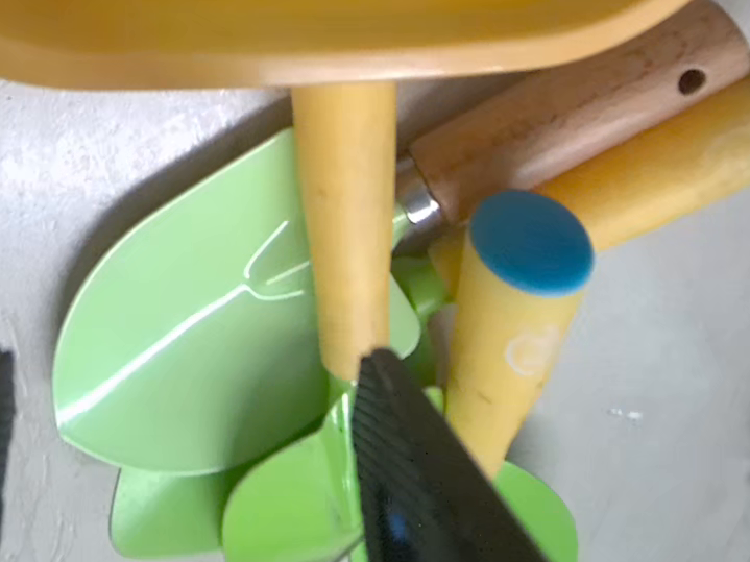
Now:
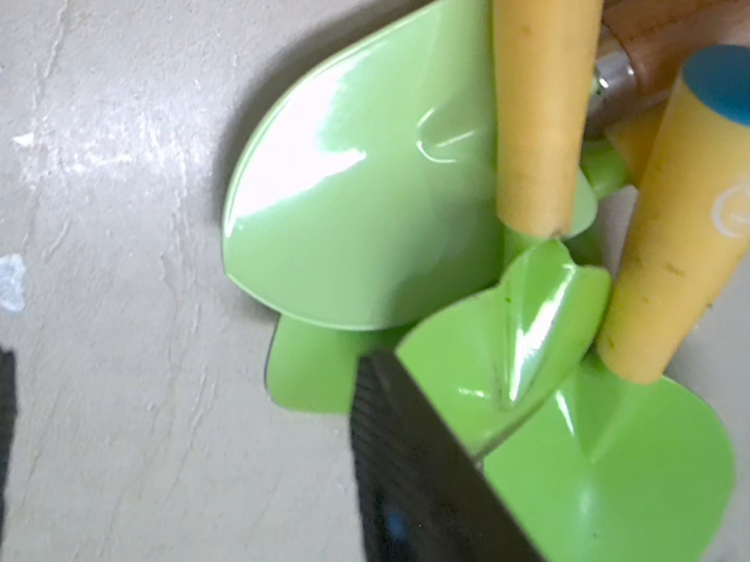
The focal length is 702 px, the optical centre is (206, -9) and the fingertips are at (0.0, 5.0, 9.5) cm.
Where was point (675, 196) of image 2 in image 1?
[475, 335]
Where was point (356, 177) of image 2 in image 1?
[183, 329]
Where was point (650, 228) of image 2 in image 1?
[461, 359]
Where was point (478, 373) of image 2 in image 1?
[321, 503]
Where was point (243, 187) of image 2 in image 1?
[68, 353]
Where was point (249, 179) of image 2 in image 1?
[73, 345]
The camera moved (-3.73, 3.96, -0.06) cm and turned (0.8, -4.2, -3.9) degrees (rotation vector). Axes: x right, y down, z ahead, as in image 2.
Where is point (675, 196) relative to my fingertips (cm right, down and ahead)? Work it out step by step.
In image 1: (475, 335)
Lens distortion: small
Without the rotation = (475, 335) rotated by (-0.8, 4.2, 3.9) degrees = (512, 378)
Shift in y = 378 - 196 = 182 px
Pixels from centre = 378 - (-9) = 387 px
Depth = (focal length * move down - pixels from centre * move ahead) / shift = (702 * 3.96 - 387 * (-0.06)) / 182 = (2779.92 - (-23.22)) / 182 = 2803.14 / 182 = 15.4 cm
Right of the camera ~ 10.3 cm
Down from the camera ~ 4.2 cm
Offset = (right, down, depth) - fingertips = (10.3, 4.2, 15.4) - (0.0, 5.0, 9.5) = (10.3, -0.8, 5.9) cm
If I closed now, would that point be between the fingertips? no
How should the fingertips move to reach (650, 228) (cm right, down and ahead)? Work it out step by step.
In image 1: (461, 359)
Lens distortion: small
Without the rotation = (461, 359) rotated by (-0.8, 4.2, 3.9) degrees = (496, 401)
Shift in y = 401 - 228 = 173 px
Pixels from centre = 401 - (-9) = 410 px
Depth = (focal length * move down - pixels from centre * move ahead) / shift = (702 * 3.96 - 410 * (-0.06)) / 173 = (2779.92 - (-24.6)) / 173 = 2804.52 / 173 = 16.2 cm
Right of the camera ~ 10.3 cm
Down from the camera ~ 5.1 cm
Offset = (right, down, depth) - fingertips = (10.3, 5.1, 16.2) - (0.0, 5.0, 9.5) = (10.3, 0.1, 6.7) cm
If I closed now, would that point be between the fingertips? no
